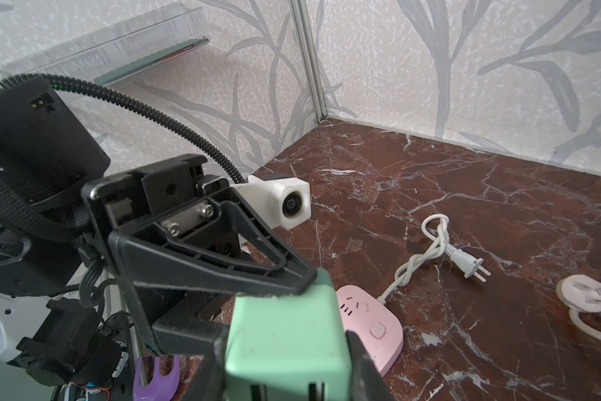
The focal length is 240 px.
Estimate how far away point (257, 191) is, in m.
0.192
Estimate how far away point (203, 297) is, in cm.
13.4
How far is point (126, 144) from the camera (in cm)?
58.9
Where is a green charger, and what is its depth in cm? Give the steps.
Pixel: (286, 352)
Edges: (227, 343), (346, 343)
Size in pixels = 346 − 227 = 119 px
True size ≈ 3.7 cm
Depth = focal length × true size ÷ size in pixels = 240 × 3.7 ÷ 119 = 7.5 cm
